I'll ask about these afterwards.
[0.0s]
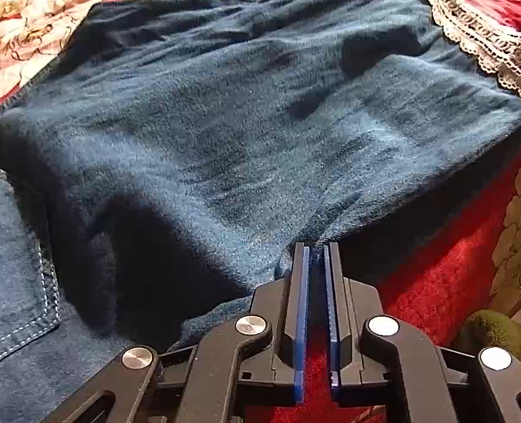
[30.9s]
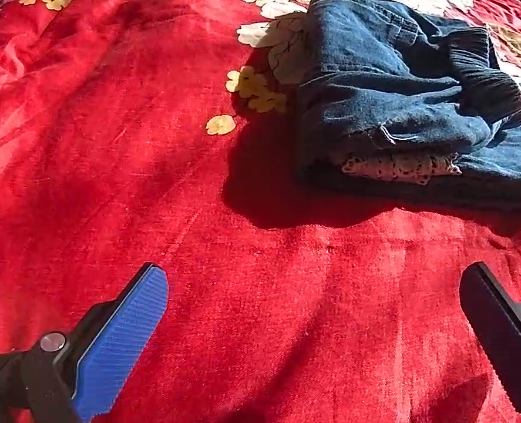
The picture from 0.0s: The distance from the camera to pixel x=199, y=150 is 0.15 m.
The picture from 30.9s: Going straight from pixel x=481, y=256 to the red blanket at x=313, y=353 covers 0.10 m.
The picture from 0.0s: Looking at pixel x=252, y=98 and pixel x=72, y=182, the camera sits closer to pixel x=72, y=182.
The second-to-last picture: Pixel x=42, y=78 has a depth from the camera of 0.18 m.
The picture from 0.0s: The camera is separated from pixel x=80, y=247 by 0.13 m.
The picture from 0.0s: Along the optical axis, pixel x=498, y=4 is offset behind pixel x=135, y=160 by 0.15 m.
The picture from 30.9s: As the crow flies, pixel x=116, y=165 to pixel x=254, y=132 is 0.08 m.
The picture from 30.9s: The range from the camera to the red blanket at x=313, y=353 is 0.14 m.
